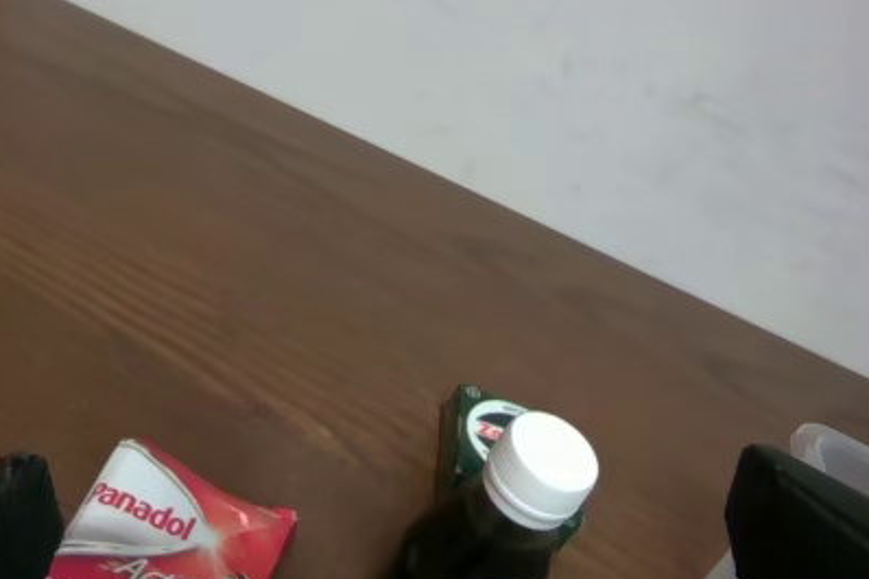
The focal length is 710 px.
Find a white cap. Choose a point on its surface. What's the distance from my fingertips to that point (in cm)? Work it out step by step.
Where the fingertips would meet: at (369, 486), depth ≈ 9.5 cm
White cap: at (542, 466), depth ≈ 20.4 cm
Ahead = object depth - fingertip depth = 20.4 - 9.5 = 10.9 cm
Right of the fingertips ≈ 4.9 cm
Down from the fingertips ≈ 3.3 cm
Total distance = sqrt(ahead^2 + right^2 + down^2) = sqrt(10.9^2 + 4.9^2 + 3.3^2) = 12.4 cm
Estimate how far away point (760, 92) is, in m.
0.526
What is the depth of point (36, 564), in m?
0.091
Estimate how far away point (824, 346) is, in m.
0.590
